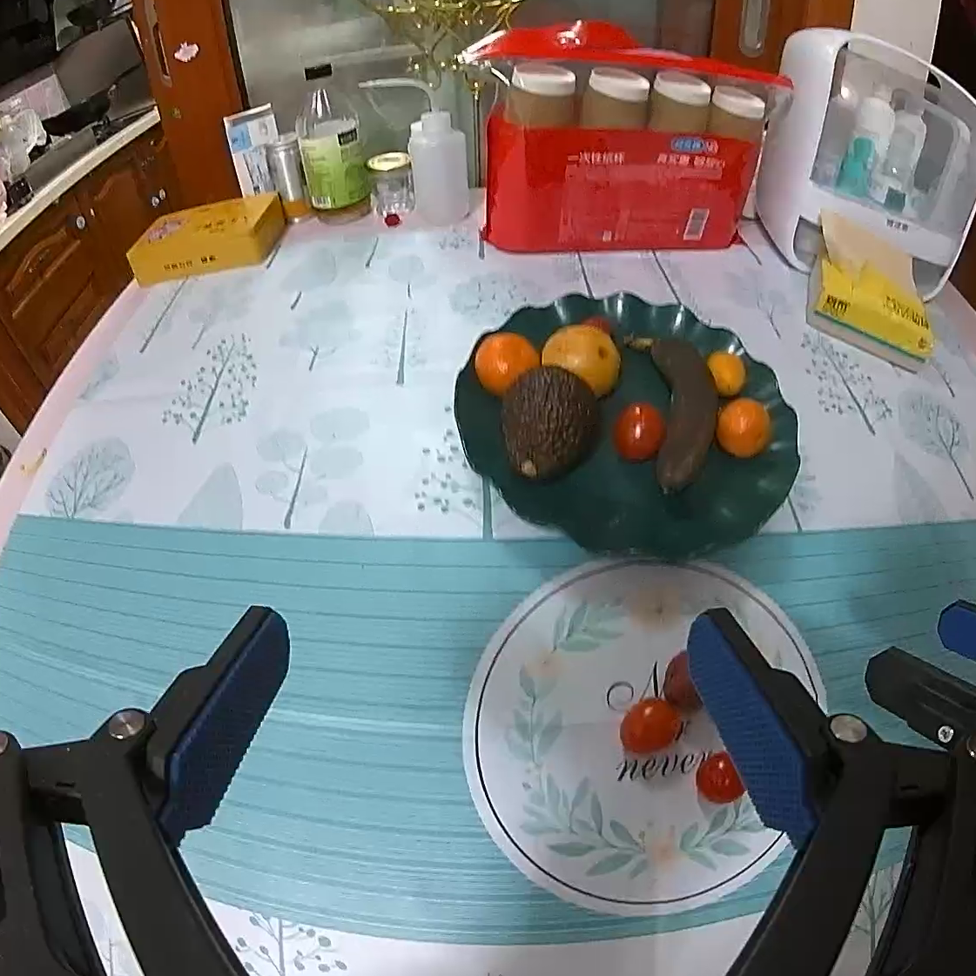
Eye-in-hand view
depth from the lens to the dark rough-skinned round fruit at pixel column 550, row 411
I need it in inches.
12.0 inches
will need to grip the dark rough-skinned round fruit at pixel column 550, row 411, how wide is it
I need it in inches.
2.3 inches
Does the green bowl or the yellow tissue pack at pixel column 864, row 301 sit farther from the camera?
the yellow tissue pack
